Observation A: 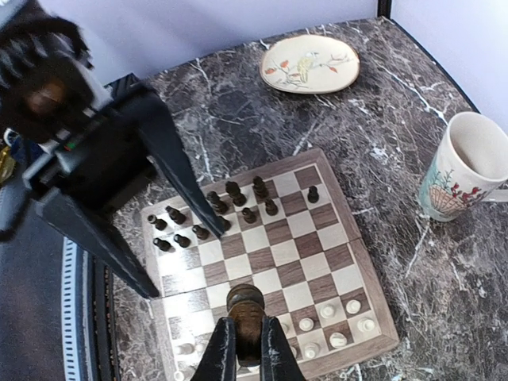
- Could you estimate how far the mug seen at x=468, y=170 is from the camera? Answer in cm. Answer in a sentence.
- I'd estimate 20.6 centimeters.
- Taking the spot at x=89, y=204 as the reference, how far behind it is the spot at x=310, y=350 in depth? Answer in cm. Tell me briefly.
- Just about 10.8 centimeters.
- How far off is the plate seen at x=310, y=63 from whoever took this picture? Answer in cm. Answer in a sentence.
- It's about 49.6 centimeters away.
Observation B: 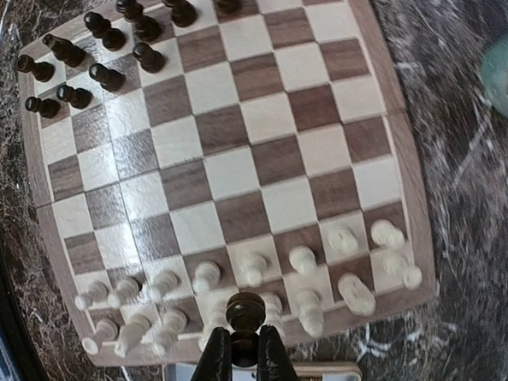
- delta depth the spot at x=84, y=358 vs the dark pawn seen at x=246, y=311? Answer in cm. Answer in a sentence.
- The spot at x=84, y=358 is 11.9 centimeters farther back.
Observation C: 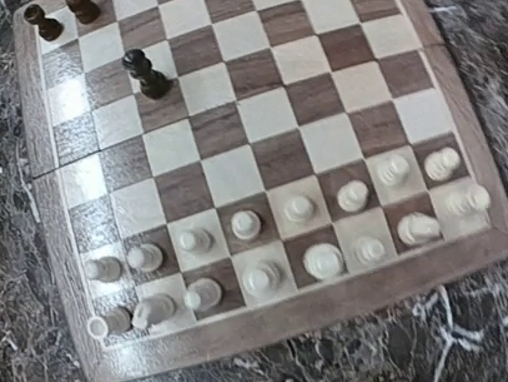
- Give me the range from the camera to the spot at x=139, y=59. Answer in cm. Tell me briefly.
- About 22.2 centimeters from the camera.
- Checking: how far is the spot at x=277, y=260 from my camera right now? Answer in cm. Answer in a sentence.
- It's about 24.1 centimeters away.
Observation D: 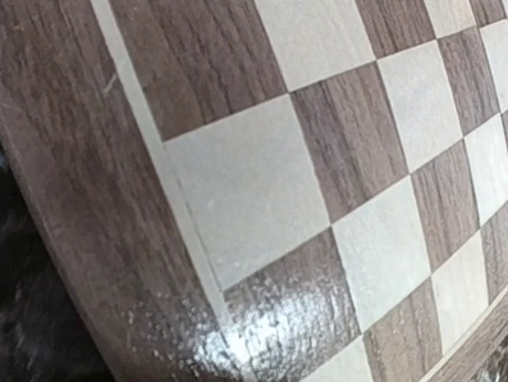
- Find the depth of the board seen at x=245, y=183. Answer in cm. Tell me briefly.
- 9.4 centimeters from the camera.
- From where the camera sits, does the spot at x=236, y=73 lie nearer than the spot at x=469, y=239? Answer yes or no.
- yes
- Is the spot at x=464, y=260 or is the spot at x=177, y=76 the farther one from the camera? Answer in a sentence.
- The spot at x=464, y=260, it's more distant.
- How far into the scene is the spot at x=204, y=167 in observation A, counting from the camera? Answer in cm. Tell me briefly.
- Looks like 44.7 centimeters.
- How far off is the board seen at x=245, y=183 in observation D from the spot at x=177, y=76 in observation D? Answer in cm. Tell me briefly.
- Roughly 2.7 centimeters in a straight line.
